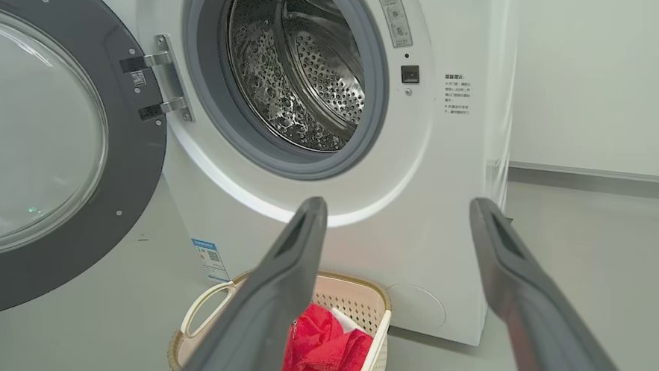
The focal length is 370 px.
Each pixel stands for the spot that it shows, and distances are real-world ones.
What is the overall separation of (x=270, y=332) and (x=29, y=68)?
56.8cm

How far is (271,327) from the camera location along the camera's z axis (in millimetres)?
76

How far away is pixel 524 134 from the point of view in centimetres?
99.5

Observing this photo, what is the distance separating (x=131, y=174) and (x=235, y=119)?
0.18 metres

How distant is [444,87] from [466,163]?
0.10m

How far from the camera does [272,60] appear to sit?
0.65 metres

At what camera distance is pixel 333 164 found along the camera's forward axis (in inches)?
22.00

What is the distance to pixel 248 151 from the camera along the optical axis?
2.074 feet

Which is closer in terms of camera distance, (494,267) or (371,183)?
(494,267)

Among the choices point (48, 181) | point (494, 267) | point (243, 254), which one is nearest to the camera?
point (494, 267)

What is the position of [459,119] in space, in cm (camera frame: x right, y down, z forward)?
(15.2, -8.0, 42.0)

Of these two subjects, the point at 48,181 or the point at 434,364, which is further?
the point at 434,364

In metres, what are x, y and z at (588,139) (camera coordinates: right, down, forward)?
(0.703, -0.128, 0.911)

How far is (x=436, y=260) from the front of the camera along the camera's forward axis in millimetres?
531

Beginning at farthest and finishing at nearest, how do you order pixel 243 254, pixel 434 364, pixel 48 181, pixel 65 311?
pixel 65 311
pixel 243 254
pixel 434 364
pixel 48 181

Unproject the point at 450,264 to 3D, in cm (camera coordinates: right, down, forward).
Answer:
(17.9, 11.8, 52.3)

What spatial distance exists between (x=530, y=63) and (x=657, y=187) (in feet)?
1.81

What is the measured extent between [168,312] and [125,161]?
0.39m

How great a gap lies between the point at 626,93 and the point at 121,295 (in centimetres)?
133.3

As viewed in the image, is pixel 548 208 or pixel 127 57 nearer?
pixel 127 57

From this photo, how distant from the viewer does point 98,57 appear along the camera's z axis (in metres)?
0.55

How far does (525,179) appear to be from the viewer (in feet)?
3.71

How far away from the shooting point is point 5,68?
47.2cm
